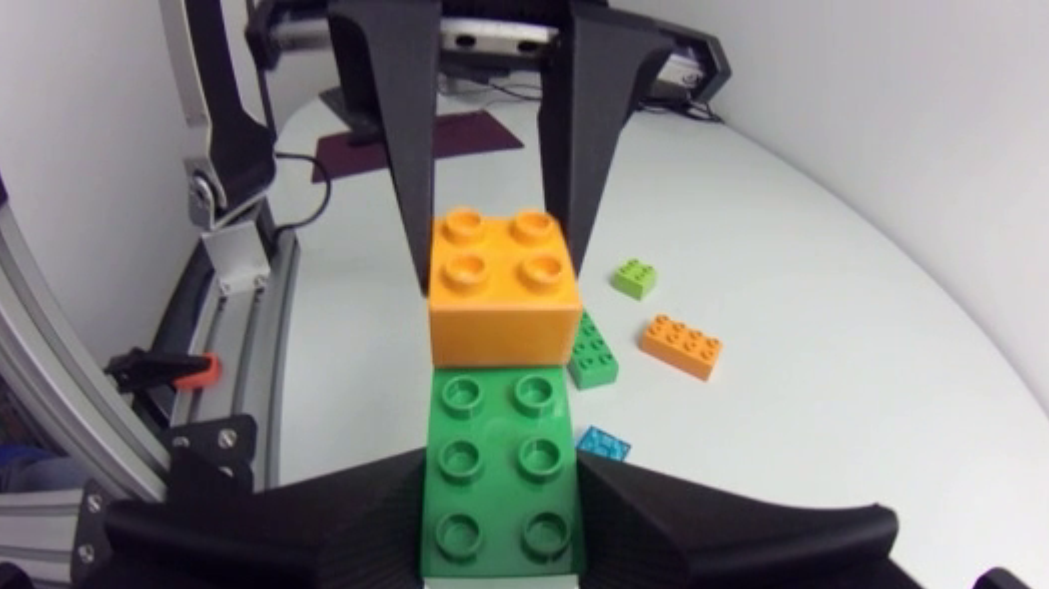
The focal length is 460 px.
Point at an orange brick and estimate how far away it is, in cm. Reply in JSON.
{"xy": [501, 277], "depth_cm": 9.6}
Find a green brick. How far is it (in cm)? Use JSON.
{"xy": [501, 531], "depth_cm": 8.9}
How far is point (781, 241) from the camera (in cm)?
51.3
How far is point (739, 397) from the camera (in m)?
0.332
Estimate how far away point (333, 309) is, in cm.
41.3
